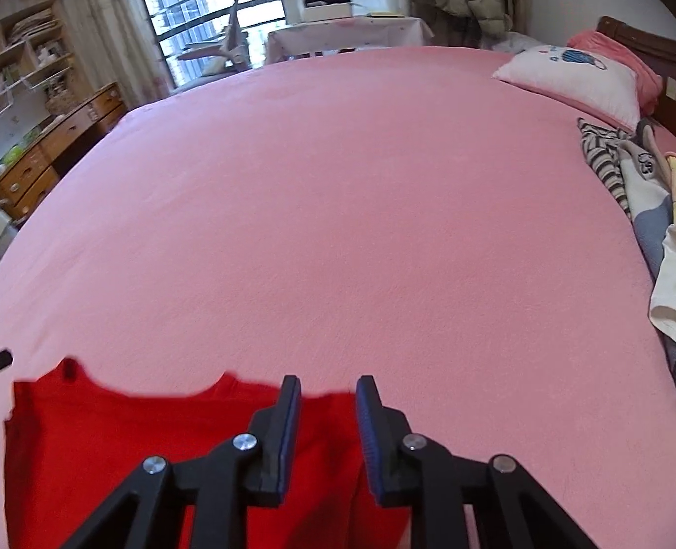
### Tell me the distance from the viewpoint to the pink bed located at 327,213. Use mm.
About 287 millimetres

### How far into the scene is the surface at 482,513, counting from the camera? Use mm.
About 55 millimetres

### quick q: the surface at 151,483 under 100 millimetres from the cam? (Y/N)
Y

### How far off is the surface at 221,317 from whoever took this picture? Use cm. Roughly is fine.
About 23 centimetres

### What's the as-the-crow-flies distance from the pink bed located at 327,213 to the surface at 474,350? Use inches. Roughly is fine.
About 7 inches

